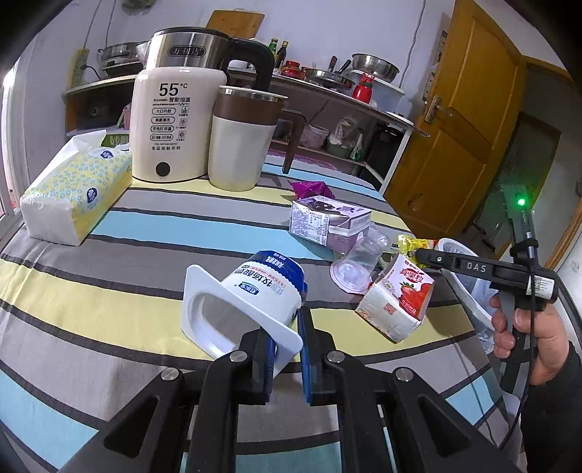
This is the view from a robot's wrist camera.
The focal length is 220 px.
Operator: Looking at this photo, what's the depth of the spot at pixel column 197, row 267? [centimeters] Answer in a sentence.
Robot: Seen from the camera, the spot at pixel column 197, row 267 lies at a depth of 9.5 centimeters.
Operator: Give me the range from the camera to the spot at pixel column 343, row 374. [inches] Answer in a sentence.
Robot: The spot at pixel column 343, row 374 appears at a camera distance of 2.5 inches.
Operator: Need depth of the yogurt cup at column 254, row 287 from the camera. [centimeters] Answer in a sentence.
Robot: The camera is separated from the yogurt cup at column 254, row 287 by 10.4 centimeters.
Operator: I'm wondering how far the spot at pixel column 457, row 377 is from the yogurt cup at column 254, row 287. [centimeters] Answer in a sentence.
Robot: The real-world distance between the yogurt cup at column 254, row 287 and the spot at pixel column 457, row 377 is approximately 21.3 centimeters.
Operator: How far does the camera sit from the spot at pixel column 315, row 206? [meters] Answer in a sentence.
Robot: The z-distance from the camera to the spot at pixel column 315, row 206 is 0.221 meters.
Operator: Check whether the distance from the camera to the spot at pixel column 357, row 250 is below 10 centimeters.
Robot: No
